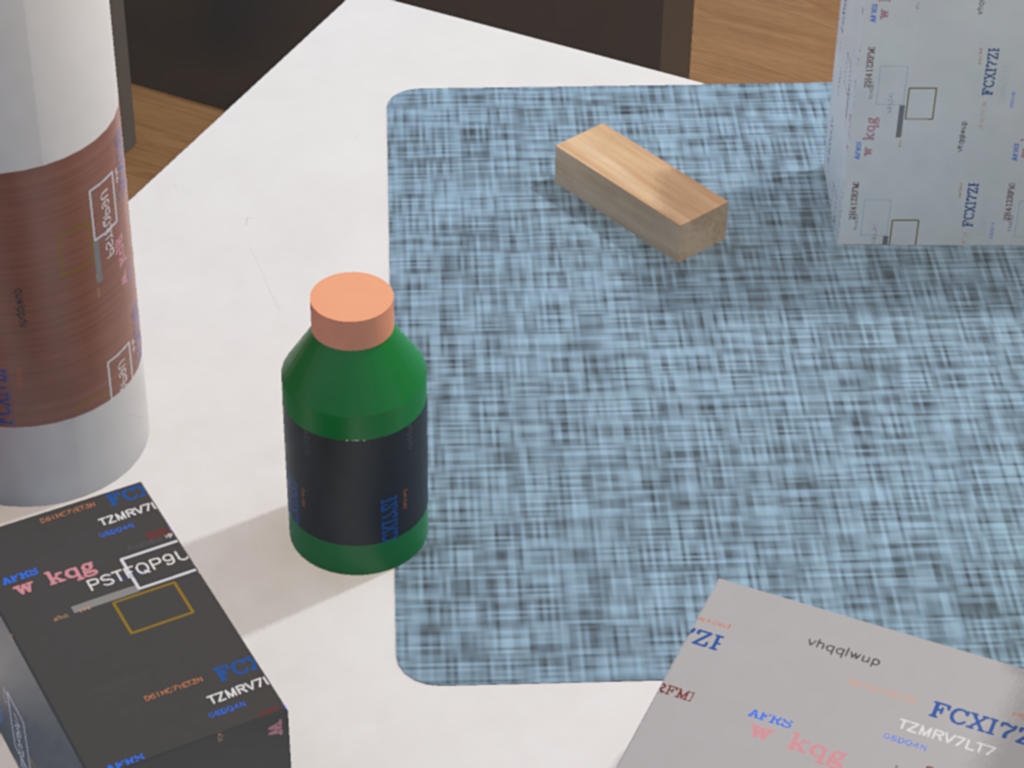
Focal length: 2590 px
By my estimate, the bottle at [355, 431] is 931 millimeters from the camera.
The distance from the block at [641, 192] to pixel [387, 481] is 249 millimeters.
From where the picture was taken, the block at [641, 192] is about 1142 millimeters away.
From the camera's viewpoint, the closer of pixel [387, 481] and pixel [630, 20] is pixel [387, 481].
Pixel [897, 235] appears at a camera distance of 1143 millimeters.
The camera depth at pixel [68, 762] is 810 millimeters.
The distance from the camera to pixel [833, 379] is 1072 millimeters.
